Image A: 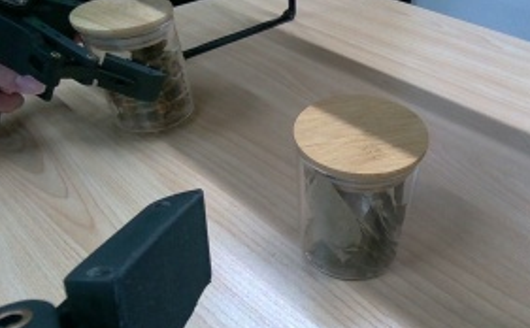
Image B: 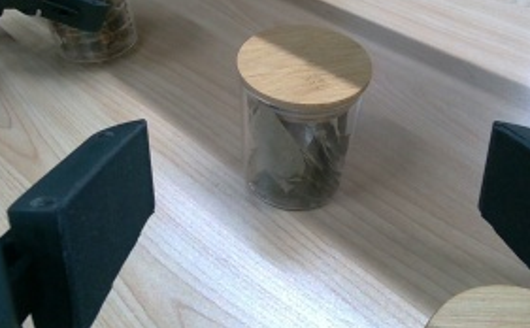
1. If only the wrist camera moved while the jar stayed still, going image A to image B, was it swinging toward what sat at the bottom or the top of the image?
the bottom
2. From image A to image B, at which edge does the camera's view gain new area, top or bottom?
bottom
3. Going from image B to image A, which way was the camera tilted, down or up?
up
